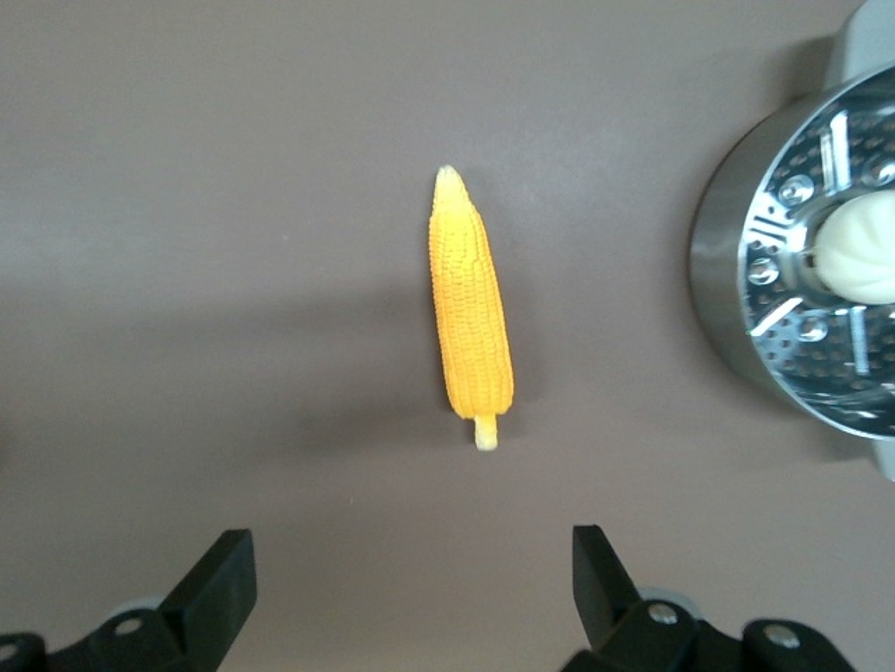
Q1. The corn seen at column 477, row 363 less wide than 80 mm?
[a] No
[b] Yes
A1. [b] Yes

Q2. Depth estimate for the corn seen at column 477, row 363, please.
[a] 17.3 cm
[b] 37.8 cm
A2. [b] 37.8 cm

